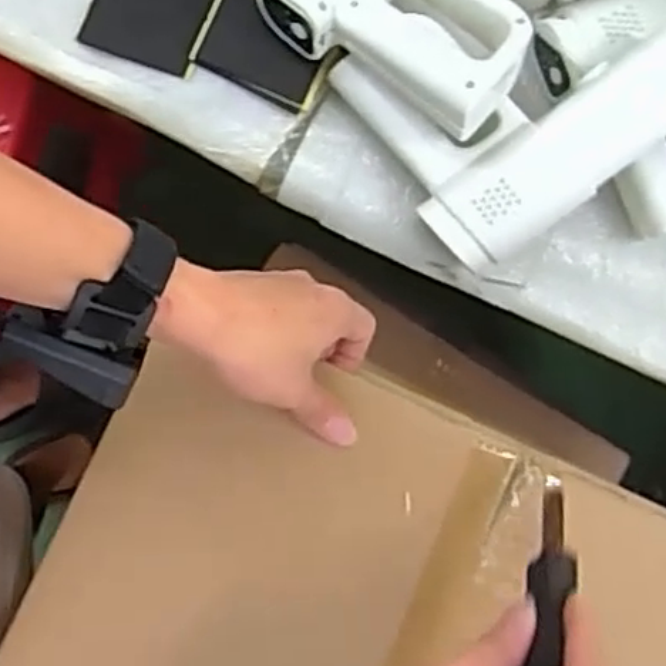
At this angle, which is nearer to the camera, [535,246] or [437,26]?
[437,26]

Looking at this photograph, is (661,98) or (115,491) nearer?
(115,491)

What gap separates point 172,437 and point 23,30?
36.7 centimetres

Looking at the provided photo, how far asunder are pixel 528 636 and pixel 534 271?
0.332m

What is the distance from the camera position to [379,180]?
0.717m

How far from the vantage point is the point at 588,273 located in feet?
2.319

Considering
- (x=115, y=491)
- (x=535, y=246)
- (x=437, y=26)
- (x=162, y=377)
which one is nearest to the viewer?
(x=162, y=377)

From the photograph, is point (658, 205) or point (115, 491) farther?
point (658, 205)

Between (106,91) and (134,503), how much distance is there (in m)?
0.330

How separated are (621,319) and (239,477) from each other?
1.071 feet

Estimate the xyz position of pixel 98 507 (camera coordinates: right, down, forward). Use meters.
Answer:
(-0.143, 0.104, 0.567)

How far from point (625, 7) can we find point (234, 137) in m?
0.310

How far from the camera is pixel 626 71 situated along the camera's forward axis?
2.103ft

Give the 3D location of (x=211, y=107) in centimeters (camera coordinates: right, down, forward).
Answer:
(-9.5, -17.8, 70.4)

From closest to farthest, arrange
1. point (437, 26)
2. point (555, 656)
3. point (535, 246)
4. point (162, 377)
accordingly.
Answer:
point (555, 656), point (162, 377), point (437, 26), point (535, 246)

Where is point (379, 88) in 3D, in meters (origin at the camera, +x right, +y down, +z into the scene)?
(0.034, -0.180, 0.666)

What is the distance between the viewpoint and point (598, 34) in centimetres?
67.4

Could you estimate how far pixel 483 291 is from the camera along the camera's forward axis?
28.38 inches

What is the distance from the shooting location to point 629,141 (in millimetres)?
648

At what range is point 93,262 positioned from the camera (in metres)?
0.388

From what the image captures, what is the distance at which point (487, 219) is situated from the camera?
655 millimetres

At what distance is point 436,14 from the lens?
0.630m

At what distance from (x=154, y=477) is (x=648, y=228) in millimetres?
395
